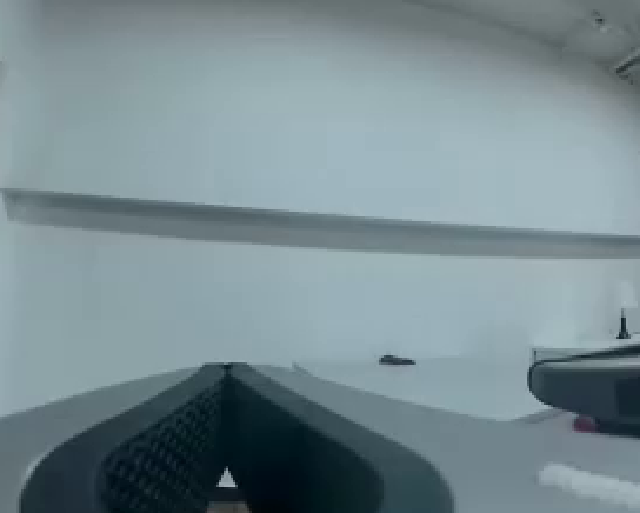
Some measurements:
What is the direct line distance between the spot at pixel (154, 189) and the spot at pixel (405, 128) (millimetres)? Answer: 7367
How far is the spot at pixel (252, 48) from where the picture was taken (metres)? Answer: 9.16
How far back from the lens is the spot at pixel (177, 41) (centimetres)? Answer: 851
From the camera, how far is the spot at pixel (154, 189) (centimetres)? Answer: 797
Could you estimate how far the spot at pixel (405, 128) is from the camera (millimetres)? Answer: 10256
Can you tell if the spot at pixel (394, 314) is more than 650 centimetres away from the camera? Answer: Yes
